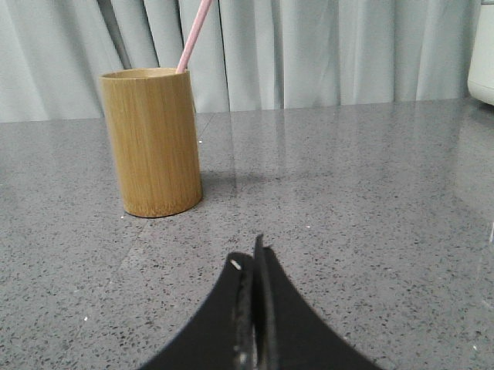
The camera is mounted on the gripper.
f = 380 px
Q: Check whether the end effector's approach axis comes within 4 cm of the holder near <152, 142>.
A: no
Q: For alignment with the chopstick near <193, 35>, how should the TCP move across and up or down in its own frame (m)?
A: Left: 0.050 m, up: 0.069 m.
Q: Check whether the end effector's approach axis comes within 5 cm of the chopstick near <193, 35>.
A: no
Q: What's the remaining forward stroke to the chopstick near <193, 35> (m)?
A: About 0.259 m.
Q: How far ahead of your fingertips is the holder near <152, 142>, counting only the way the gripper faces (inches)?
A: Roughly 8.9 in.
